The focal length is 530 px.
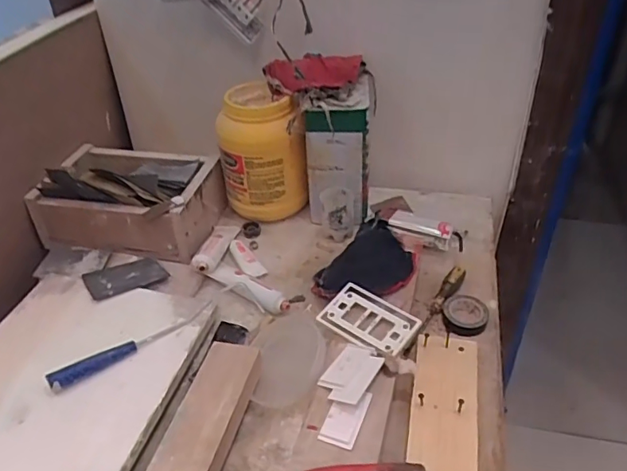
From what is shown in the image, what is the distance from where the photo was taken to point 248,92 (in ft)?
3.201

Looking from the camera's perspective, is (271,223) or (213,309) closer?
(213,309)

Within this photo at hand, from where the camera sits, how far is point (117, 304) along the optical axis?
0.774 m

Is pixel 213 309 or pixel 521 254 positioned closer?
pixel 213 309

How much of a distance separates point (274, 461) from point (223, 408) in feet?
0.282

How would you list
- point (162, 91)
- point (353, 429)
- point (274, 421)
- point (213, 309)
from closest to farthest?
1. point (353, 429)
2. point (274, 421)
3. point (213, 309)
4. point (162, 91)

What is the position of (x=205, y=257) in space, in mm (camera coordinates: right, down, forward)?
(-171, 34, 838)

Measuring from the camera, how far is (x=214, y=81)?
101.1 centimetres

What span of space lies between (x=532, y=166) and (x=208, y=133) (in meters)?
0.660

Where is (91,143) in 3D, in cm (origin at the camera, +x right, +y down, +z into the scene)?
(-45.4, -18.8, 107.5)

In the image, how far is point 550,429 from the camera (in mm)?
1644

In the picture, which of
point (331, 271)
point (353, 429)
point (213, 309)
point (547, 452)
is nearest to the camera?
point (353, 429)

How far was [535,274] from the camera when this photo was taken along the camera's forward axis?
1.276m

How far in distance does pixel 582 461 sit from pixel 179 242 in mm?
1407

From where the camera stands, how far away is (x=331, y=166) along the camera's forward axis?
909mm

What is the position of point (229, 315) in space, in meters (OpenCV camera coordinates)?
(-0.132, 0.126, 0.827)

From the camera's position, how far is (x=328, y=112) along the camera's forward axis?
0.843m

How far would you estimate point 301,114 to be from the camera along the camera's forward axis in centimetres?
86.2

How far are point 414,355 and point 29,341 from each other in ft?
1.759

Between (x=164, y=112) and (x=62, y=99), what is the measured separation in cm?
19.3

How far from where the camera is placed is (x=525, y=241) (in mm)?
1137

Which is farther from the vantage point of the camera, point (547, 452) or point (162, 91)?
point (547, 452)

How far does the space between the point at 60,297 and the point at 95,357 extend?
171 mm
